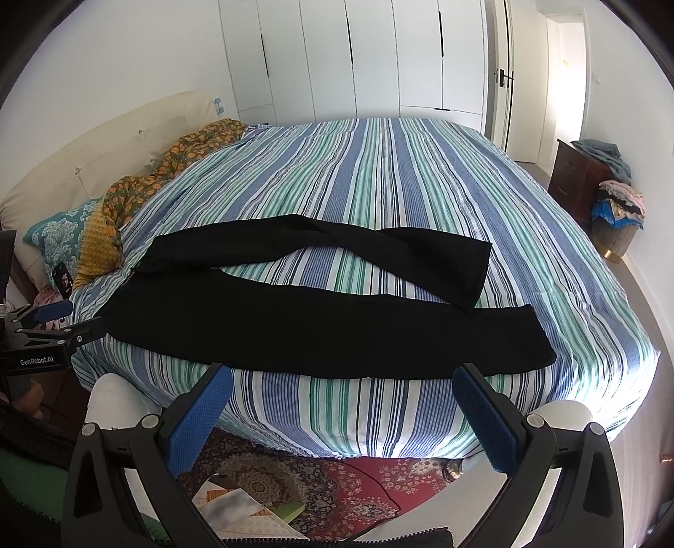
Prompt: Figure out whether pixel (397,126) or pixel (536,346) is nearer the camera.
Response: pixel (536,346)

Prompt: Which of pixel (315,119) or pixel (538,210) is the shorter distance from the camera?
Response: pixel (538,210)

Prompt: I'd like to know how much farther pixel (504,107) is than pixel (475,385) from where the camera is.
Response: around 1.63 meters

